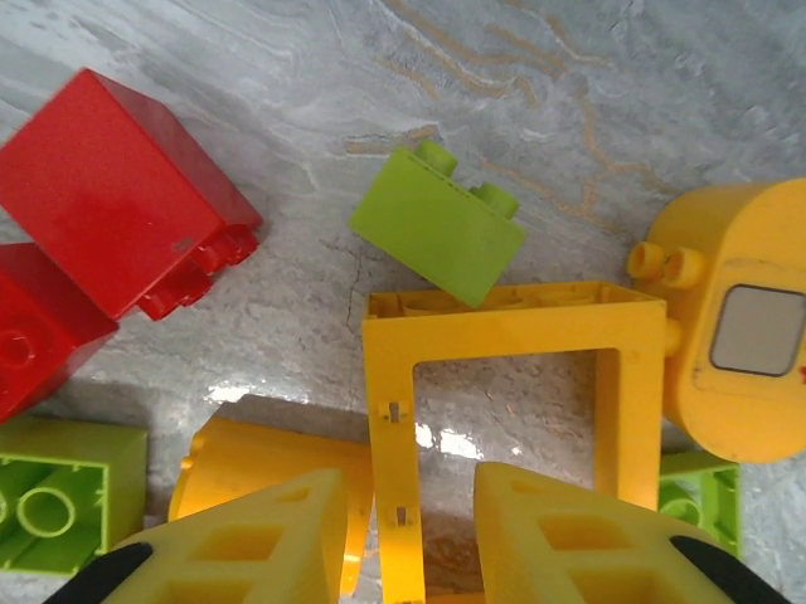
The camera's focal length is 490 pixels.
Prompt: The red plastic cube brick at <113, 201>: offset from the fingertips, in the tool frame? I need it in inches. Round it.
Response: You'd move 2 inches to the left, 2 inches up and 1 inch forward.

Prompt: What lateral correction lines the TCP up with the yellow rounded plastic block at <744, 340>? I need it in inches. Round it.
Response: 3 inches to the right, roughly.

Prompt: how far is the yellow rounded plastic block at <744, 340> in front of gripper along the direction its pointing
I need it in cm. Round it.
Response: Approx. 2 centimeters.

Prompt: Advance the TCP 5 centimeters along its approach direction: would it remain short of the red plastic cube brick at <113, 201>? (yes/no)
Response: no

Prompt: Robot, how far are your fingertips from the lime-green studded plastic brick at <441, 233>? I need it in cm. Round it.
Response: 5 centimeters, roughly.

